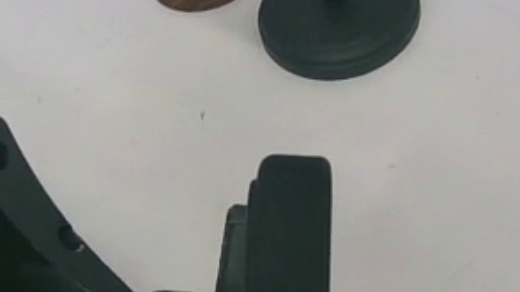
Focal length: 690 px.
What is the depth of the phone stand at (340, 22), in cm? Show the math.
True size: about 10.7 cm
Endpoints: (264, 43), (418, 1)
Size in the image = sqrt((418 - 264)^2 + (43 - 1)^2) = 160 px
Distance from the camera = focal length * true size / size in the image = 690 * 10.7 / 160 = 46.1 cm
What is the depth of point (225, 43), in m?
0.494
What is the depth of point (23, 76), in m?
0.517
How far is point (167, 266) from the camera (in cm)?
41.5
